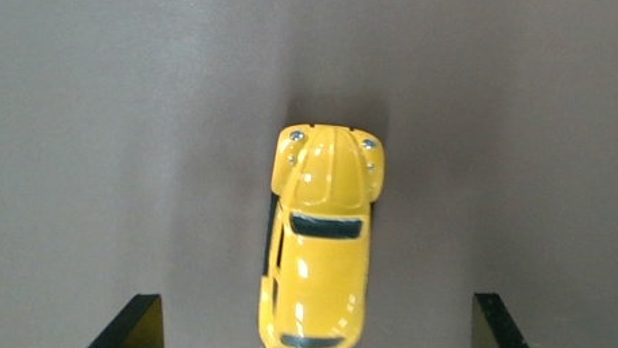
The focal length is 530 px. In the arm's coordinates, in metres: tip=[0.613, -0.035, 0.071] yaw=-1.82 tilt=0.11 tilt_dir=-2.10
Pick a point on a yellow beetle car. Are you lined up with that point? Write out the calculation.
Yellow beetle car: pixel (327, 169)
Spot straight below the gripper: (313, 245)
Gap right in the picture ≈ 0.007 m
Gap up in the picture ≈ 0.028 m
Picture right, in the arm's axes = (cos(yaw), sin(yaw)) = (cos(-1.82), sin(-1.82)) = (-0.247, -0.969)
Picture up, in the arm's axes = (-sin(yaw), cos(yaw)) = (0.969, -0.247)
Move = gap right * picture right + gap up * picture up = 0.007 * (-0.247, -0.969) + 0.028 * (0.969, -0.247) = (0.025, -0.014) m
New position = tip + move = (0.613, -0.035) + (0.025, -0.014) = (0.638, -0.049) m
Distance to move = sqrt(0.025^2 + (-0.014)^2) = 0.029 m
Lined up (within 0.02 m)? 0.029 >= 0.02, so no
